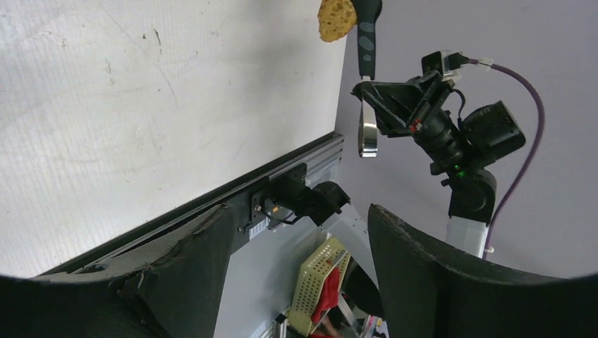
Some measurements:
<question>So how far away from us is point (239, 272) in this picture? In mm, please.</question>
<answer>Maybe 654 mm.</answer>
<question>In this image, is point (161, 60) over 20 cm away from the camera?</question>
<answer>Yes</answer>
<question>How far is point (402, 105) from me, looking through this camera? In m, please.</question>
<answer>Looks like 0.414 m.</answer>
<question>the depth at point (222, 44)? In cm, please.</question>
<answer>42.1 cm from the camera.</answer>
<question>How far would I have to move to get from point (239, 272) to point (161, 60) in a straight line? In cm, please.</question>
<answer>45.8 cm</answer>
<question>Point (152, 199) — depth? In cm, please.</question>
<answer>40.9 cm, roughly.</answer>
